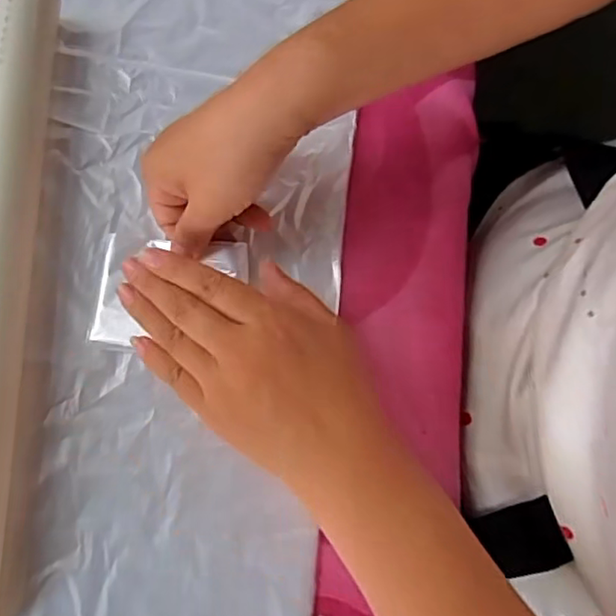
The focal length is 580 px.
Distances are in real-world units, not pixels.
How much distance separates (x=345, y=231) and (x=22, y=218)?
0.187 m

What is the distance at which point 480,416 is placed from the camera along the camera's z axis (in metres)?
0.372

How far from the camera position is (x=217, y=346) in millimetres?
277

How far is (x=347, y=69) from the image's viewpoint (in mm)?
263

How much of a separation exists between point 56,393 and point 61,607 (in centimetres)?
10.2

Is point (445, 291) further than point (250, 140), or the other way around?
point (445, 291)

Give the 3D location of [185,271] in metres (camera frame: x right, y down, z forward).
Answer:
(-0.062, -0.019, 0.284)

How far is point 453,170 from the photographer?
1.260 ft

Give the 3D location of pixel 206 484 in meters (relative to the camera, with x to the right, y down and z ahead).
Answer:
(-0.055, 0.089, 0.315)

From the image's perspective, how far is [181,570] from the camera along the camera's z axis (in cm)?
31.1

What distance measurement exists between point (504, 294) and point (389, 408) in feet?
0.318

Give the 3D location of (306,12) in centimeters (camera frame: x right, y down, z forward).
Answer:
(-0.1, -20.1, 37.9)

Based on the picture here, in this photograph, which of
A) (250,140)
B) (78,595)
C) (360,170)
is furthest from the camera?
(360,170)

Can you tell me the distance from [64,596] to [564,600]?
25.3 centimetres

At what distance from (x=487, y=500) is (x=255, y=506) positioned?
5.13 inches

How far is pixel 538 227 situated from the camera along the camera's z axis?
39.3 cm

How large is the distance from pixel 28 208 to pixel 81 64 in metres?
0.108

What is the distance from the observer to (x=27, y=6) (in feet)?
0.968

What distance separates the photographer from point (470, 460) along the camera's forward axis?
0.375m

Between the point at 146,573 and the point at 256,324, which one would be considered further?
the point at 146,573

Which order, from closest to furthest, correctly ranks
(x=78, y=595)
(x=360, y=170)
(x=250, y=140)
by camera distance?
(x=250, y=140)
(x=78, y=595)
(x=360, y=170)

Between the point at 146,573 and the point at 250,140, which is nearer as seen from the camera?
the point at 250,140

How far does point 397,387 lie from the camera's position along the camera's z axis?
0.352 m
